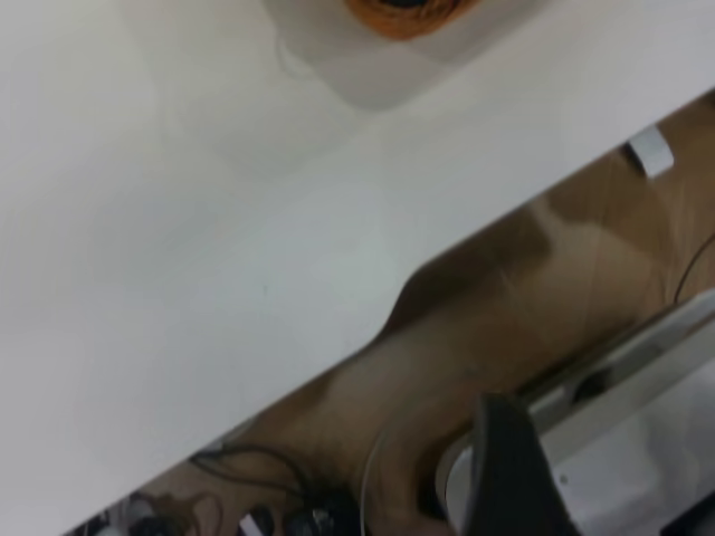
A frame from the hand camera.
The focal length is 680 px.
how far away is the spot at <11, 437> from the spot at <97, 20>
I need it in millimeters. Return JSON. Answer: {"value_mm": 273}
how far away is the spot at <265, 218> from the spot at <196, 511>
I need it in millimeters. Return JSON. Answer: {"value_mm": 807}
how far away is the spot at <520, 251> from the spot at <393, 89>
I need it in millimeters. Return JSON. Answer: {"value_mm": 779}
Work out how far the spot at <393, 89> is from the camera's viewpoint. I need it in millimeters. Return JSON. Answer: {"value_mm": 460}
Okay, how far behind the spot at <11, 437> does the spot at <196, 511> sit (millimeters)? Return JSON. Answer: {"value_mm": 688}
